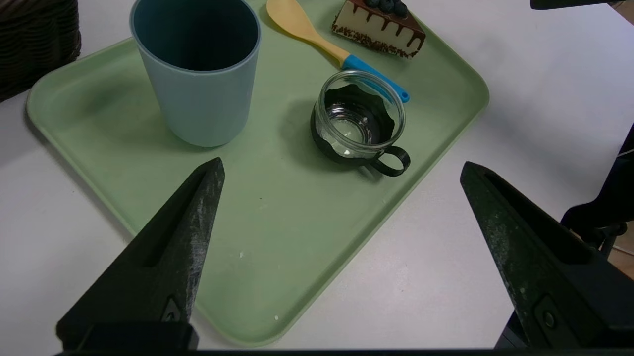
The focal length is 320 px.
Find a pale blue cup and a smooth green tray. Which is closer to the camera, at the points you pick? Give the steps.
Pale blue cup: at (196, 35), depth ≈ 22.8 cm
Smooth green tray: at (304, 209), depth ≈ 27.0 cm
Comparison: 22.8 < 27.0
Closer: pale blue cup
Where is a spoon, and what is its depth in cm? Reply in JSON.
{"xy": [300, 25], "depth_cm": 33.8}
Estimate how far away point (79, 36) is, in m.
0.26
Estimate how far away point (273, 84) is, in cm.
30.9
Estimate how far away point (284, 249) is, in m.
0.25
